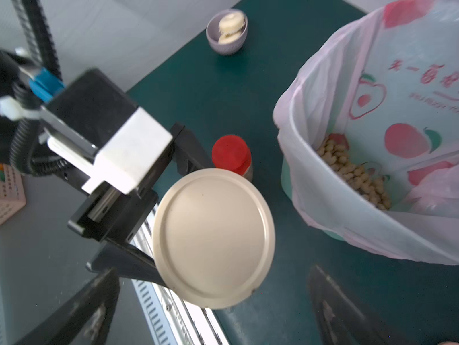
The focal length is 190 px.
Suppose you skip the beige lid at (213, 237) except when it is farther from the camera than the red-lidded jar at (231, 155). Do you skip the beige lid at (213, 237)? yes
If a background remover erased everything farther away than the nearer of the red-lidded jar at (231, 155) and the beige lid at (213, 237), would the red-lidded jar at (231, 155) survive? no
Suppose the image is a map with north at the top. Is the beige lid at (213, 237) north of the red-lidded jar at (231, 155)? no
